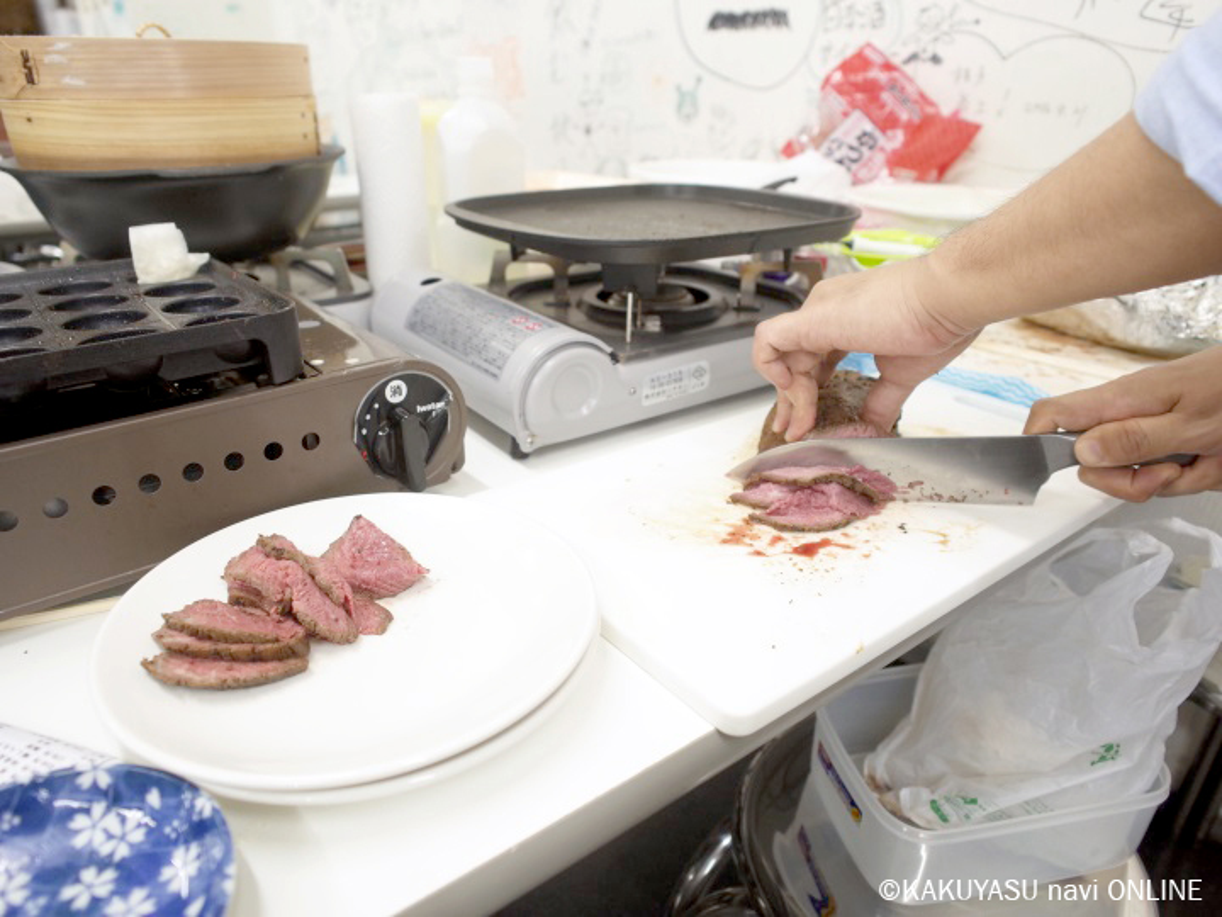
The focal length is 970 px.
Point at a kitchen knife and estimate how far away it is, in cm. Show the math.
Location: (941, 464)
Endpoints: (734, 467), (1188, 464)
Size in the image = sqrt((1188 - 734)^2 + (467 - 464)^2) = 454 px
Physical size: about 30.4 cm
Distance from the camera = focal length * physical size / size in the image = 970 * 30.4 / 454 = 65.0 cm
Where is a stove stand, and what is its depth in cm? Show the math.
Location: (588, 342)
Endpoints: (377, 331), (801, 301)
Size in the image = sqrt((801 - 377)^2 + (331 - 301)^2) = 425 px
Physical size: about 32.9 cm
Distance from the camera = focal length * physical size / size in the image = 970 * 32.9 / 425 = 75.1 cm
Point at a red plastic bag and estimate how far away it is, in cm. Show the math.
Location: (886, 123)
Endpoints: (824, 87), (954, 160)
Size in the image = sqrt((954 - 824)^2 + (160 - 87)^2) = 149 px
Physical size: about 19.5 cm
Distance from the camera = focal length * physical size / size in the image = 970 * 19.5 / 149 = 126.9 cm
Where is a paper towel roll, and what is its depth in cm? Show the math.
Location: (391, 184)
Endpoints: (384, 92), (397, 272)
Size in the image = sqrt((397 - 384)^2 + (272 - 92)^2) = 180 px
Physical size: about 16.6 cm
Distance from the camera = focal length * physical size / size in the image = 970 * 16.6 / 180 = 89.5 cm
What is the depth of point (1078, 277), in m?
0.52
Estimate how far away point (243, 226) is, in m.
0.75
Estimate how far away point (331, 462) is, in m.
0.60
